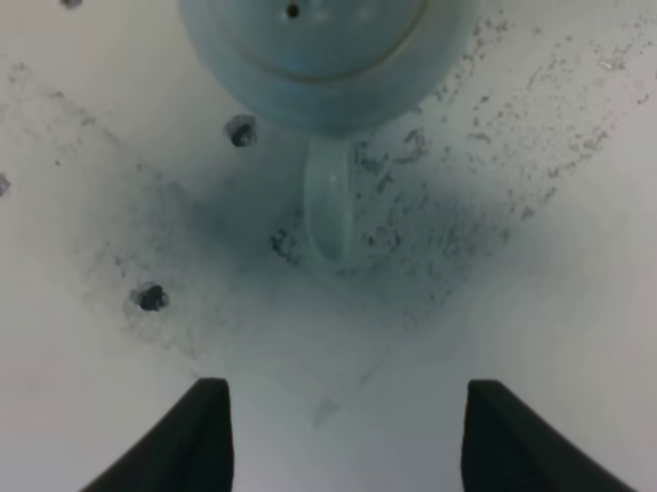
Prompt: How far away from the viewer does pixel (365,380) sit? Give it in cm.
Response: 22.5

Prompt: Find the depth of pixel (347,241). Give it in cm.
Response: 21.3

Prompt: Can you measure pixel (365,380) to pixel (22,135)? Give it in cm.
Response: 14.7

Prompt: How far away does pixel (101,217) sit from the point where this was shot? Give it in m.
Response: 0.220

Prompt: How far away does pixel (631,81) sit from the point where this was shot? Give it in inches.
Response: 7.5

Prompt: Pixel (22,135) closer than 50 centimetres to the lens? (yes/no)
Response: yes

